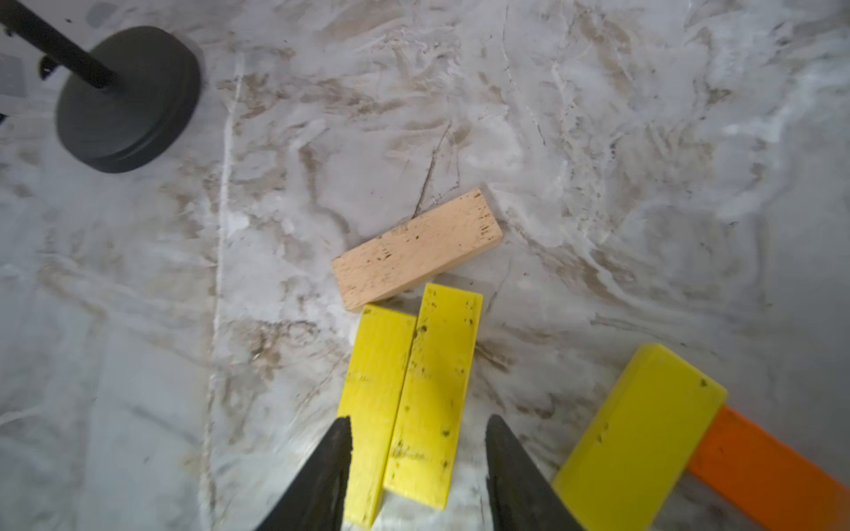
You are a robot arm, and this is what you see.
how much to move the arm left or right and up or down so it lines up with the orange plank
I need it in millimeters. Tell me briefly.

That's 130 millimeters right and 31 millimeters down.

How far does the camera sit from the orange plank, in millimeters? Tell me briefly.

Somewhere near 115 millimeters.

